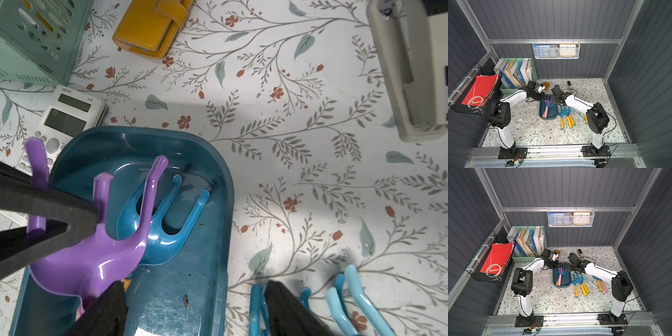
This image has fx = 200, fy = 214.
Operator: Fingertips: closer than 0.2 meters to the purple rake seen at 94,265?
Robot: yes
Operator: How far are the fingers' ends from the stapler seen at 425,62? I need it in m. Roughly is fine.
Robot: 0.24 meters
Operator: Lateral offset direction of the loose rakes seen at 368,307 relative to the TCP: left or right?
Robot: right
Operator: State the up/down offset of the loose rakes seen at 368,307 from the gripper's pointing line in the gripper frame. I need it in m. Roughly is fine.
Robot: 0.08 meters down
